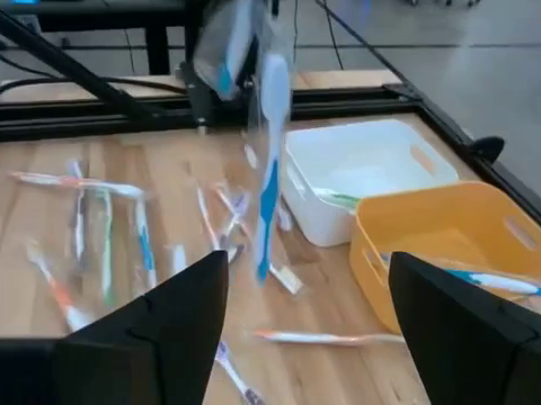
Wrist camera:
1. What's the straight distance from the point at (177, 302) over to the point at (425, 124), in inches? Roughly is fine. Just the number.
28
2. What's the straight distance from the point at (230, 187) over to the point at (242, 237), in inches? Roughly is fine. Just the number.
4
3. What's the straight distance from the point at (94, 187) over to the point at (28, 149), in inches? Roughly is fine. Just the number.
5
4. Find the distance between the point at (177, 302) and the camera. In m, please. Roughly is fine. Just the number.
0.07
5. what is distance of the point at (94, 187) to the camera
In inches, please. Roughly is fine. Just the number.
18
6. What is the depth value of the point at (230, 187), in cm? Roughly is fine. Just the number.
50
